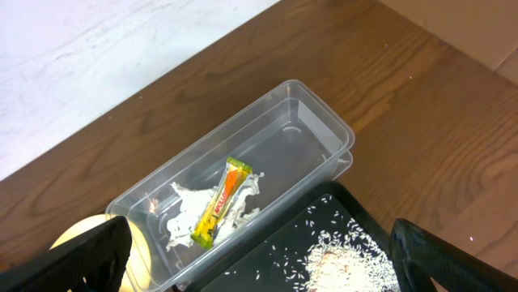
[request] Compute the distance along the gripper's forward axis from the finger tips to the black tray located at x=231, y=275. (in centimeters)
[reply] 19.2
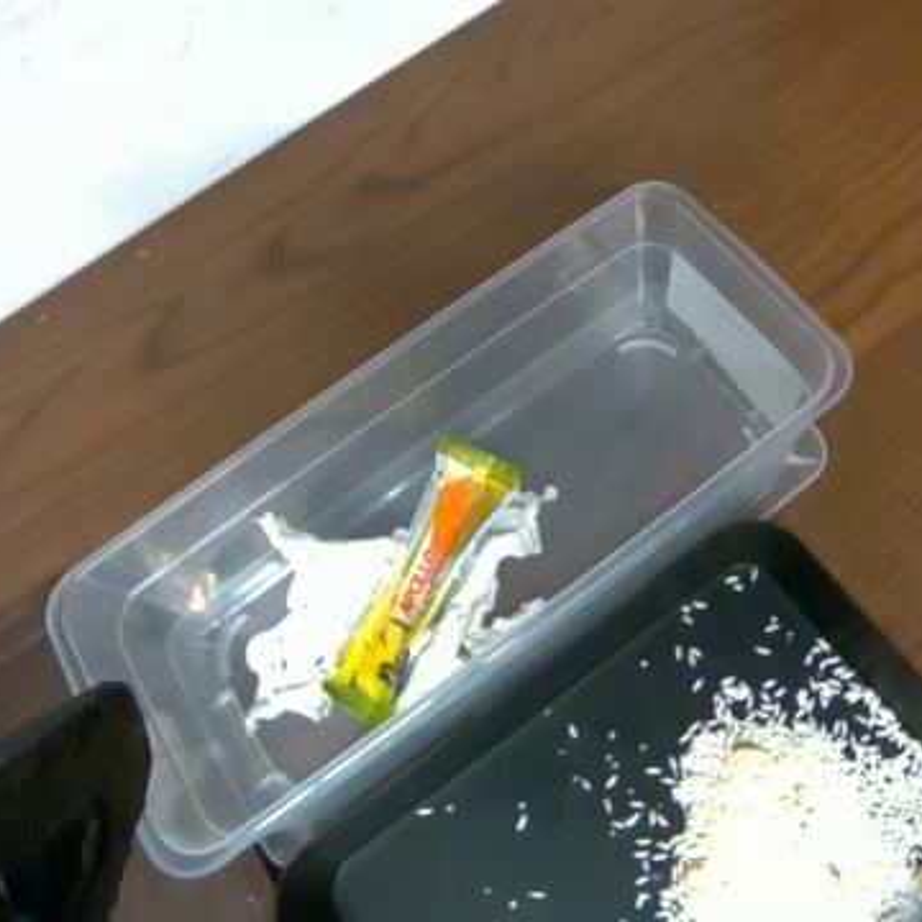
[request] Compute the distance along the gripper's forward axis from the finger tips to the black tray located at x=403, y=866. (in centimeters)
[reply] 18.8
